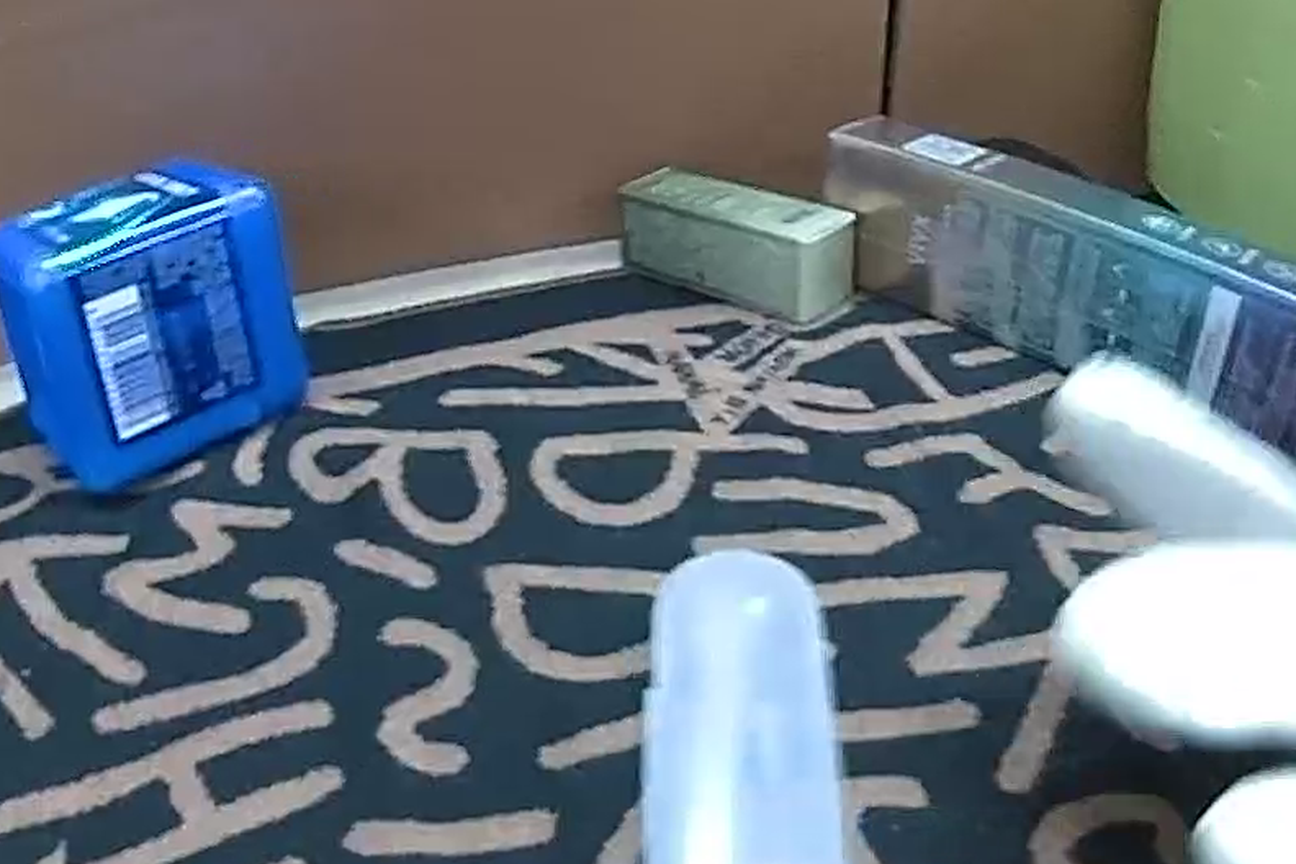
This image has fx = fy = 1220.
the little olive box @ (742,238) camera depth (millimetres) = 287
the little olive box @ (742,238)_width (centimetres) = 3.0
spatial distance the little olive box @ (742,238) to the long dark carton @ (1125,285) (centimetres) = 9.3
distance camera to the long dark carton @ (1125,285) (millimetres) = 257
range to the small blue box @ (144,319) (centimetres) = 22.0
